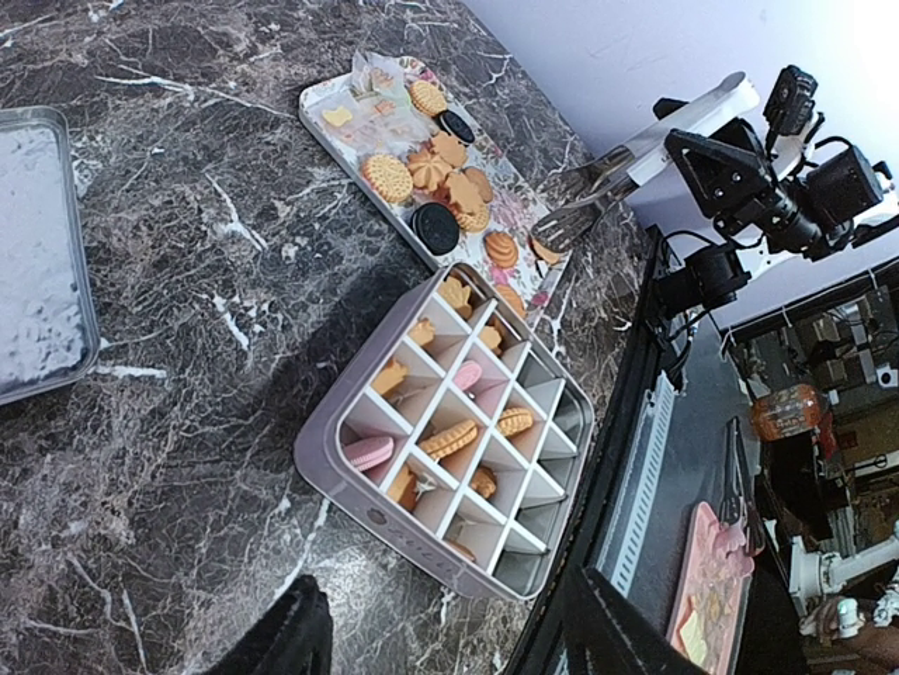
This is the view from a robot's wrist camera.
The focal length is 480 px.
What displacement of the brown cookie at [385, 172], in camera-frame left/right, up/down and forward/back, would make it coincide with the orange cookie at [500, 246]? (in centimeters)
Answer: right 10.5 centimeters; down 5.0 centimeters; forward 7.6 centimeters
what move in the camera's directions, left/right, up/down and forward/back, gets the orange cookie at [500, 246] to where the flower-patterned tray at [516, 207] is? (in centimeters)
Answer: right 2.6 centimeters; up 5.6 centimeters; forward 5.6 centimeters
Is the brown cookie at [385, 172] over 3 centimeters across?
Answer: yes
